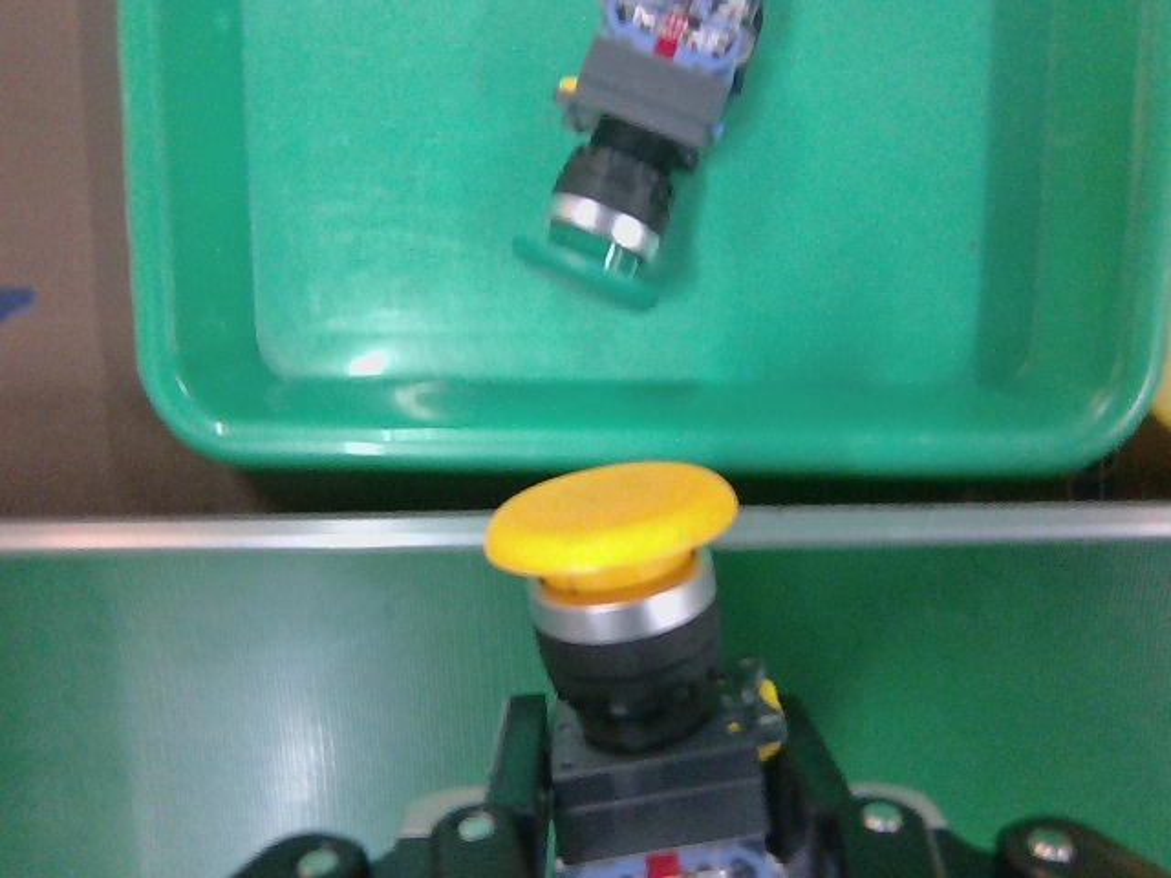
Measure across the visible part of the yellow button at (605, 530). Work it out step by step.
Real size ≈ 4.0 cm
Endpoints: (487, 543), (734, 517)
Size in the image = sqrt((734 - 487)^2 + (543 - 517)^2) = 248 px
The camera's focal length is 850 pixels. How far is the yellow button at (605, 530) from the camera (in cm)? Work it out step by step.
Depth = focal length * real size / size in the image = 850 * 4.0 / 248 = 13.7 cm
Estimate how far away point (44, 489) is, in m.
0.248
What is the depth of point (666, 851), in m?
0.133
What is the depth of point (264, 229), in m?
0.232
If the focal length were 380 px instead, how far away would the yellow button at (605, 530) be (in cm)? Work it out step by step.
Depth = focal length * real size / size in the image = 380 * 4.0 / 248 = 6.1 cm
